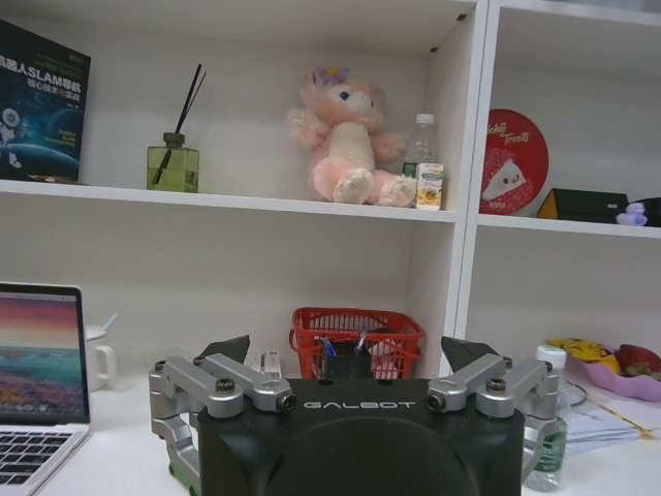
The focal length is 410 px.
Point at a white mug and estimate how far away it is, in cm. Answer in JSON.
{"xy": [101, 372], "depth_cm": 68.3}
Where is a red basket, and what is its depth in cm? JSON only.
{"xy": [394, 348], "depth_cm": 73.8}
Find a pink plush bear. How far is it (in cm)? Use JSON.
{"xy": [341, 124], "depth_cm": 75.1}
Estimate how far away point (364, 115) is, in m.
0.754
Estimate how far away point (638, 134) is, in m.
0.909
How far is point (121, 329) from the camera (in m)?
0.877
